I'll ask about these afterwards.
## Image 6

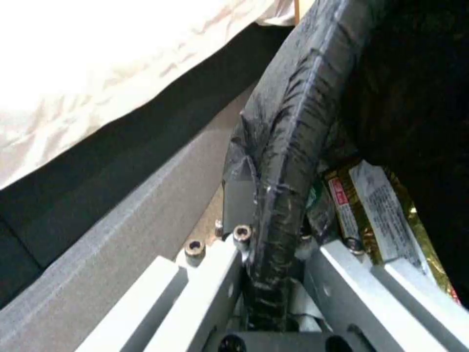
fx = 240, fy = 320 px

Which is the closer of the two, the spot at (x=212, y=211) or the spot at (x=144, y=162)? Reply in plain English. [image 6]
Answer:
The spot at (x=144, y=162) is closest.
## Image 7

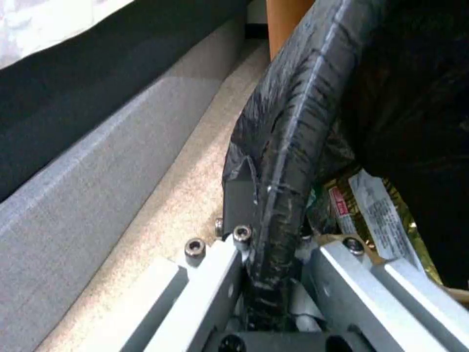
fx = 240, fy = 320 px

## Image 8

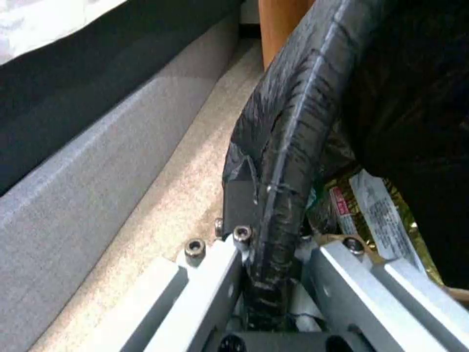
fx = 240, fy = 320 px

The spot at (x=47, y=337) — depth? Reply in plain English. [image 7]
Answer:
About 42.0 cm.
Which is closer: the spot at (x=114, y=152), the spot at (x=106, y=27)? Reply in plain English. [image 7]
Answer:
the spot at (x=106, y=27)
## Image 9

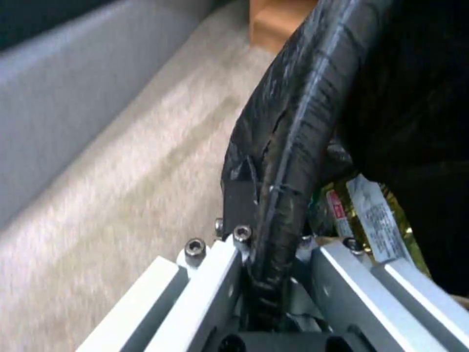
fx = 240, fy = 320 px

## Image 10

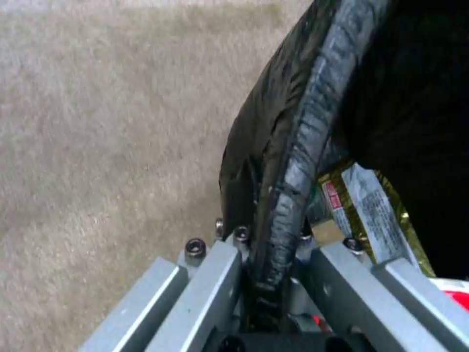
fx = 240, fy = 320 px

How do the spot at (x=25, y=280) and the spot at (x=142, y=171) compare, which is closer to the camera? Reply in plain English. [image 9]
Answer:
It's the spot at (x=25, y=280).
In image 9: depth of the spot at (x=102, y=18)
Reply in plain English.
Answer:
Roughly 47.9 cm from the viewpoint.
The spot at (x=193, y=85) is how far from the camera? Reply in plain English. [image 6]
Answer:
Approximately 53.7 cm.
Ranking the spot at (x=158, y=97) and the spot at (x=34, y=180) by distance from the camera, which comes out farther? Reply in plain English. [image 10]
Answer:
Farther: the spot at (x=158, y=97)
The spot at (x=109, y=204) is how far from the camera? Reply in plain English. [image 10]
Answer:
Looks like 31.6 cm.
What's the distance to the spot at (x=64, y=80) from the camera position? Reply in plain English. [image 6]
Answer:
Its depth is about 31.4 cm.
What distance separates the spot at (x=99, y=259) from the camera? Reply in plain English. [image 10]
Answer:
The spot at (x=99, y=259) sits about 30.0 cm away.
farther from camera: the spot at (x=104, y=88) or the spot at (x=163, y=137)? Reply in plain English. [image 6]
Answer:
The spot at (x=163, y=137) is further away.
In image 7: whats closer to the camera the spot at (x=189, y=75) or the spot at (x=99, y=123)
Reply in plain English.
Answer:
Going with the spot at (x=99, y=123).
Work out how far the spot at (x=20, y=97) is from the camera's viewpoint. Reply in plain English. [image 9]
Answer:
Looks like 39.2 cm.
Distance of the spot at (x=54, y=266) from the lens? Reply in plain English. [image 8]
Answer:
Close to 42.1 cm.
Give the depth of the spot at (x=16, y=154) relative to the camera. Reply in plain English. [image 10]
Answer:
Maybe 27.8 cm.
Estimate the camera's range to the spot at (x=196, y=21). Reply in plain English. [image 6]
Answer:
Around 45.1 cm.
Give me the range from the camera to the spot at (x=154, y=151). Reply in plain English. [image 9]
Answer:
About 53.3 cm from the camera.
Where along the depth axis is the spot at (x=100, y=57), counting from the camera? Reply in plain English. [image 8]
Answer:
About 43.9 cm.
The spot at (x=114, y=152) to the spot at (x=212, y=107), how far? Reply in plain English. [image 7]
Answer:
Estimated: 37.9 cm.
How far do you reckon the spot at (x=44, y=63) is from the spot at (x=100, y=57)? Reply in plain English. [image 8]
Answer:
Around 9.2 cm.
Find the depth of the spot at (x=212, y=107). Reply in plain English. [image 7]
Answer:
It's about 79.1 cm away.
